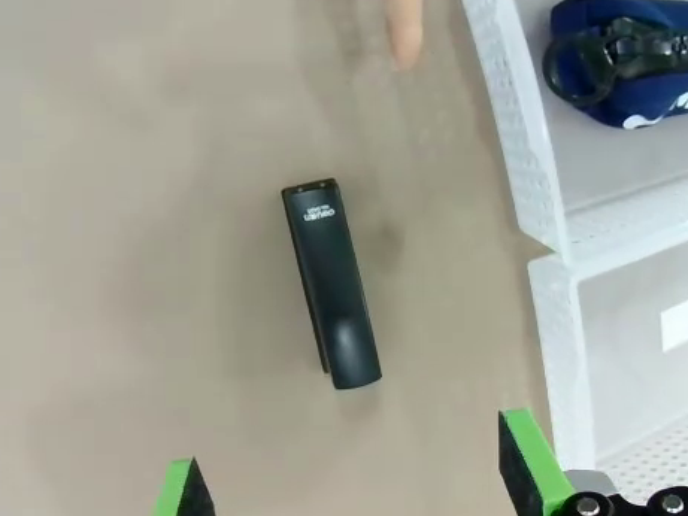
[INFO] camera-to-point at 66,385 distance (cm): 31.6
[INFO] camera-to-point at 260,72 distance (cm): 30.2
[INFO] camera-to-point at 376,246 distance (cm): 33.2
[INFO] camera-to-point at 244,306 distance (cm): 32.6
[INFO] camera-to-point at 202,39 distance (cm): 29.3
[INFO] camera-to-point at 473,131 distance (cm): 32.8
[INFO] distance camera to the point at 551,30 (cm): 31.5
[INFO] estimated 3D distance, the point at 202,39 to the point at 260,72 (cm): 4.0
